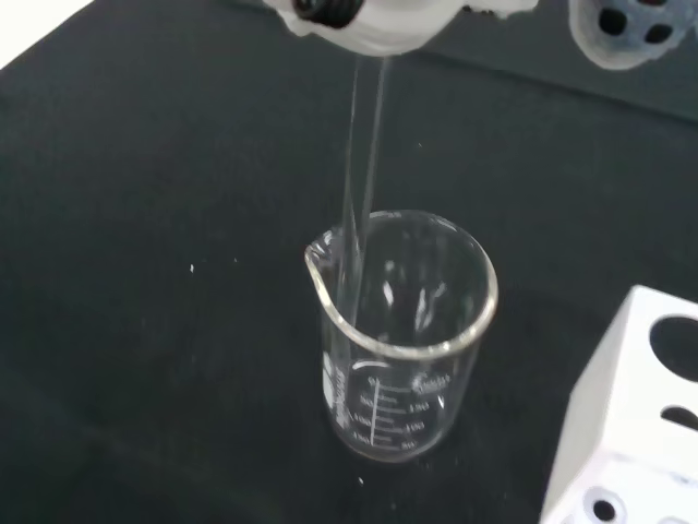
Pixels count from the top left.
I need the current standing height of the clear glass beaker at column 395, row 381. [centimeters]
9.5 cm
